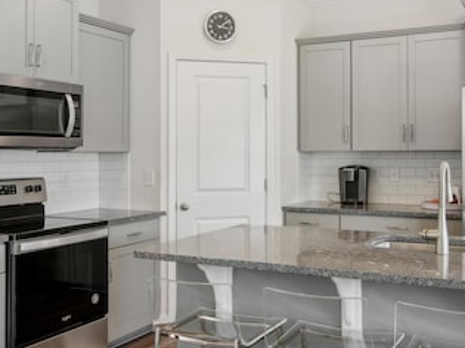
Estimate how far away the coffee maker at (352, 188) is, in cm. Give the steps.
Edge pixels: (353, 164), (353, 205)
Actual span ≈ 33.8 cm
Span in pixels = 205 − 164 = 41 px
Focal length ≈ 620 px
Distance = focal length × actual span ÷ span in pixels = 620 × 33.8 ÷ 41 = 511.1 cm
